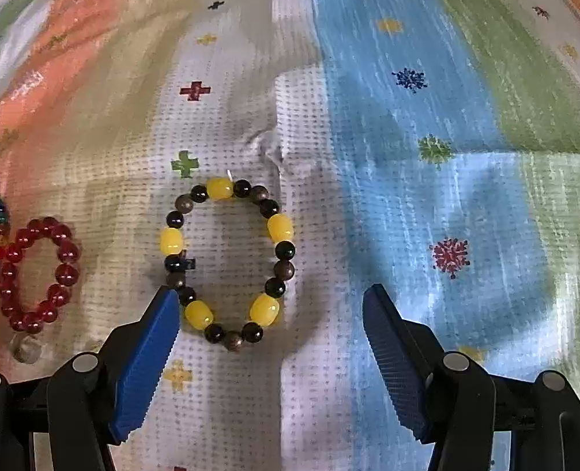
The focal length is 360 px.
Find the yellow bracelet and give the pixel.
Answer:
[229,260]

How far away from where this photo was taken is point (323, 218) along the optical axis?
179 millimetres

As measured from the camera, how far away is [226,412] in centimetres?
15.1

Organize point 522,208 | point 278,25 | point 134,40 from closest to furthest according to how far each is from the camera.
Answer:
1. point 522,208
2. point 278,25
3. point 134,40

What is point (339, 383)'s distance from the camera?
0.152m

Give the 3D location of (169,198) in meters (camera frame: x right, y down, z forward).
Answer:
(-0.067, -0.020, 0.188)

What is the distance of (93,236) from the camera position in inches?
7.31

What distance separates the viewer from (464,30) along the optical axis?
226 mm

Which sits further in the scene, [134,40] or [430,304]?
[134,40]

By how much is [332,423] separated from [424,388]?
0.085 metres

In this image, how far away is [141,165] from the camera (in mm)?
196

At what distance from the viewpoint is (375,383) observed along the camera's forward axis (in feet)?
0.495

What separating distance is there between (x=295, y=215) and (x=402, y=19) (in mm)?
185

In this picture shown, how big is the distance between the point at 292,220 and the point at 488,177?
0.117 metres

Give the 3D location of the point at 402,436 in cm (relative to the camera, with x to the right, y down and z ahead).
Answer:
(5.1, 9.2, 13.8)

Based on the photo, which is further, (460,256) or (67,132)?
(67,132)

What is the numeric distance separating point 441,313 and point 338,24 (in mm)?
208

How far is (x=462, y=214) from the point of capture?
17.6 cm
